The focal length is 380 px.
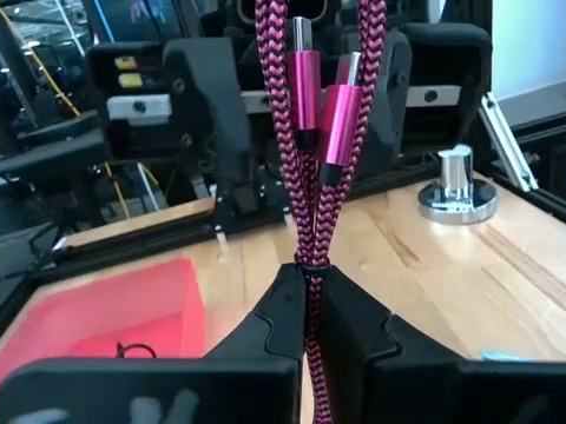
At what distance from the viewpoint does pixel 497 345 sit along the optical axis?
32.1 centimetres

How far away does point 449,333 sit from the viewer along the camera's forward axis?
34.3cm

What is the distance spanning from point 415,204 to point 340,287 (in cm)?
50.8

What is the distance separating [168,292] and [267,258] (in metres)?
0.14

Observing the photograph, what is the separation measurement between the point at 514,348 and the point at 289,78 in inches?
12.90

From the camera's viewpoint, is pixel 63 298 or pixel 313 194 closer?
pixel 313 194

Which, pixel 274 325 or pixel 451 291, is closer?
pixel 274 325

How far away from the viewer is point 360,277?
442 millimetres

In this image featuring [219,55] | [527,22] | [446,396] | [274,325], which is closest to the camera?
[446,396]

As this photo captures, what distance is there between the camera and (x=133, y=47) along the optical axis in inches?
6.60

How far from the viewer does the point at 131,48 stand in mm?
167

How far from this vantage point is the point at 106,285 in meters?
0.43

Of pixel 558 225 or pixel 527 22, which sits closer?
pixel 558 225

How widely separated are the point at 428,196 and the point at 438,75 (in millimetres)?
374

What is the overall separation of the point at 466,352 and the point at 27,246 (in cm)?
356.3

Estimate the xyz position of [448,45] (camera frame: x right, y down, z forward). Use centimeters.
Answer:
(7.6, -7.7, 17.7)

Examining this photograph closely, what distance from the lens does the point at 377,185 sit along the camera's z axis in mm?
614

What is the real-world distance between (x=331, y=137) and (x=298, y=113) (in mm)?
10

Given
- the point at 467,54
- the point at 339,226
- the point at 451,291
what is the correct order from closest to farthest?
the point at 467,54, the point at 451,291, the point at 339,226

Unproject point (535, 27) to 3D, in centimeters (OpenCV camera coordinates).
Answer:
(185.0, -135.1, 280.7)

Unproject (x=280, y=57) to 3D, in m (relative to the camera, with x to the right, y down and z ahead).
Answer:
(-0.001, -0.035, 0.087)

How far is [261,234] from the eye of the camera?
0.59 m

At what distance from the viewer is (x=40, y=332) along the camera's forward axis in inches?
16.15
